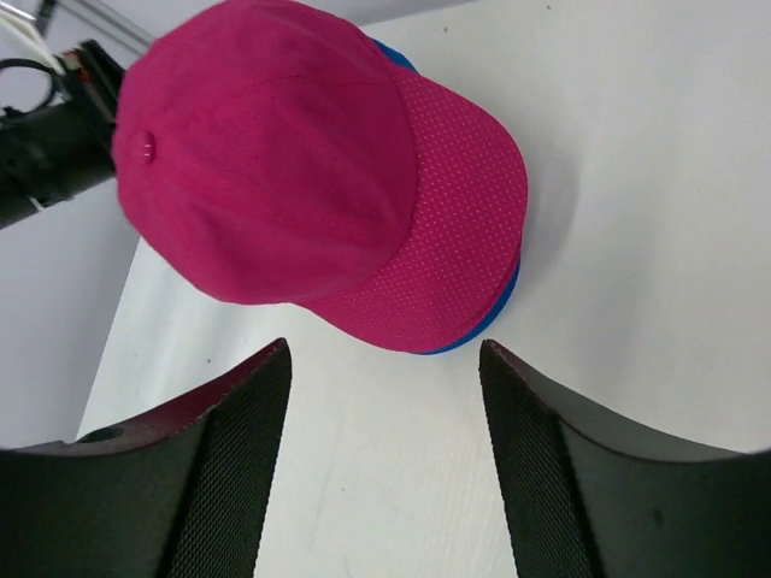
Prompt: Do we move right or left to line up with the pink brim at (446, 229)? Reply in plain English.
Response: Relative to the end effector, the pink brim at (446, 229) falls on the right.

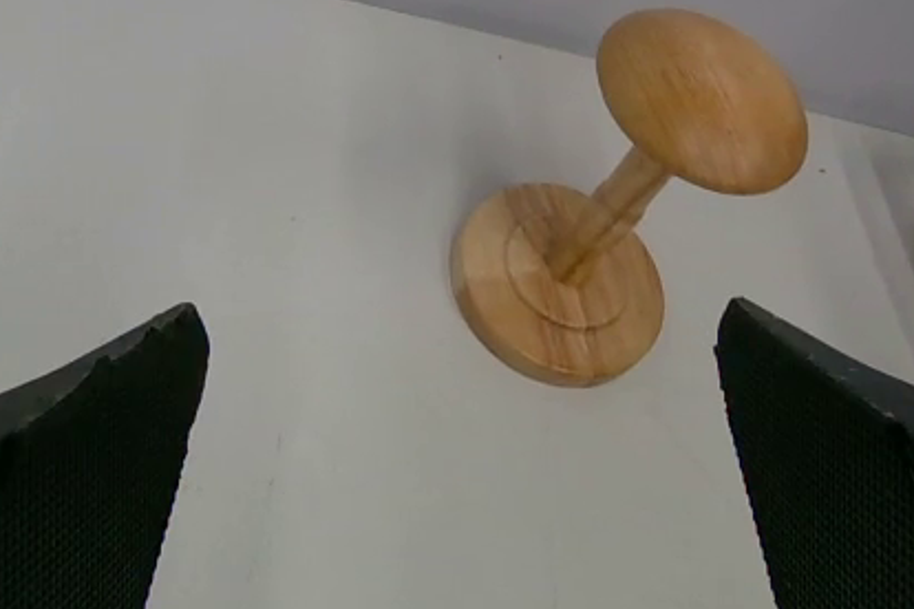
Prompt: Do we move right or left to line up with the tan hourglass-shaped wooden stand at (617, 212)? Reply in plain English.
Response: Relative to the end effector, the tan hourglass-shaped wooden stand at (617, 212) falls on the right.

